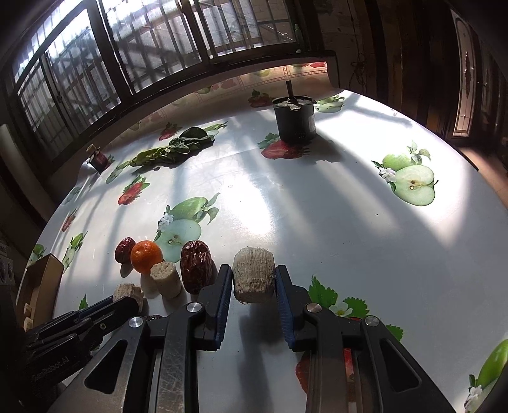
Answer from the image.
I want to know how far the date is from the camera. A rough figure will do.

The depth is 137 mm.

How much is the width of the date? A rough figure will do.

My estimate is 24 mm.

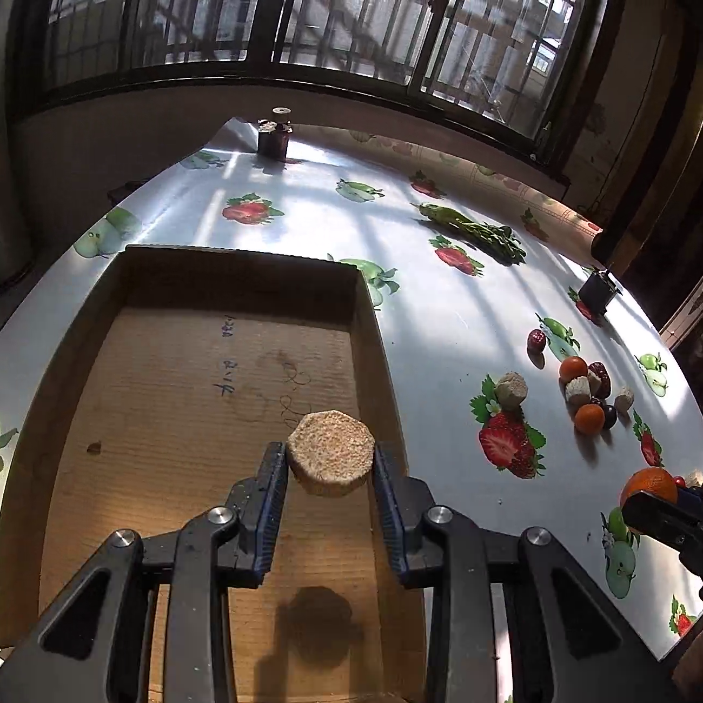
I want to know how far the open cardboard box is from the camera. A rough figure will do.

The depth is 255 mm.

How much is the width of the beige octagonal puck? A rough figure will do.

My estimate is 30 mm.

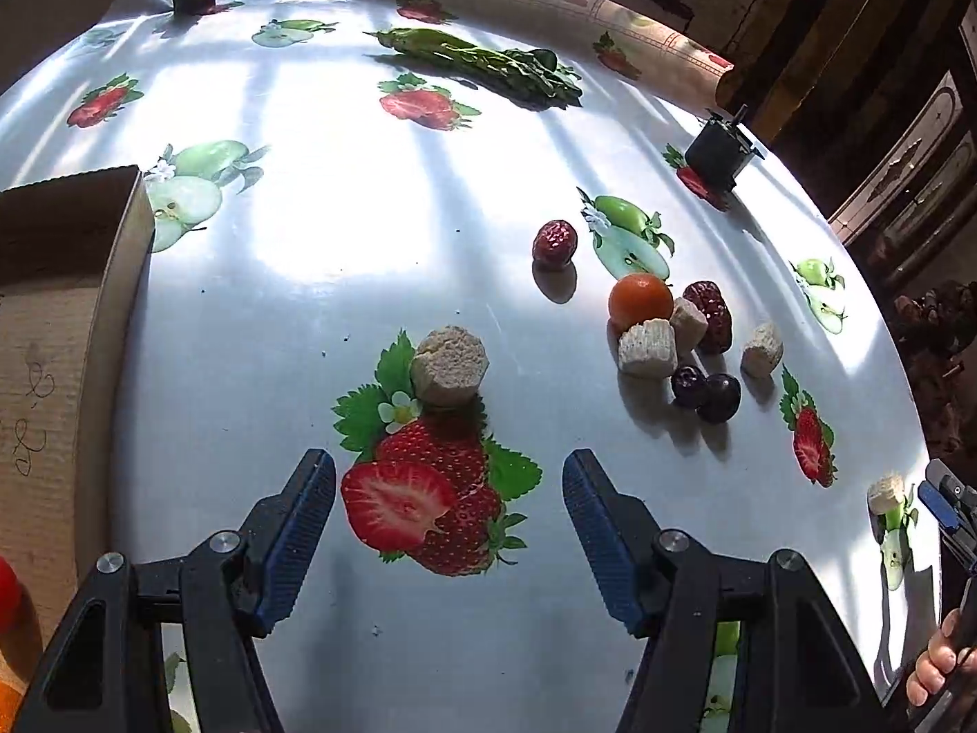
I want to know how far the tan chunk is from the camera. A rough figure will do.

The depth is 151 mm.

How much is the width of the tan chunk? A rough figure will do.

My estimate is 29 mm.

